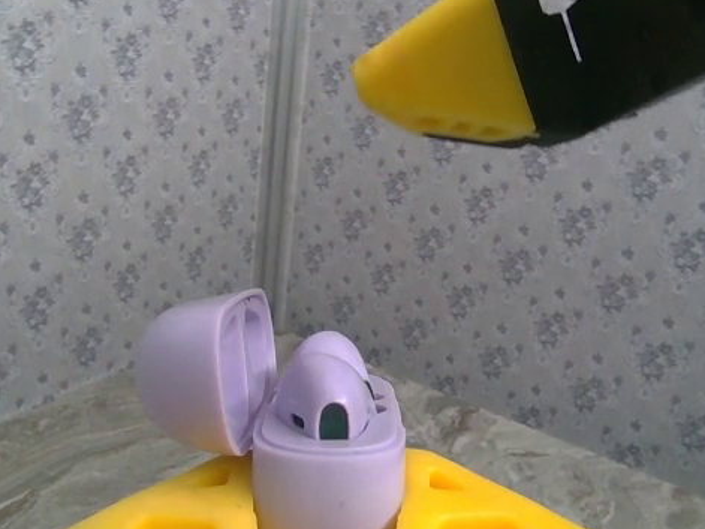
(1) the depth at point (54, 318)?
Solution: About 61.6 centimeters
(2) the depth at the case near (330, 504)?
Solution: About 6.7 centimeters
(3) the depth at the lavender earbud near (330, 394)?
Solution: About 7.1 centimeters
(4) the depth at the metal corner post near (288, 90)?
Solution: About 83.8 centimeters
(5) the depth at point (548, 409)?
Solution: About 76.7 centimeters
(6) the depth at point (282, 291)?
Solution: About 94.0 centimeters
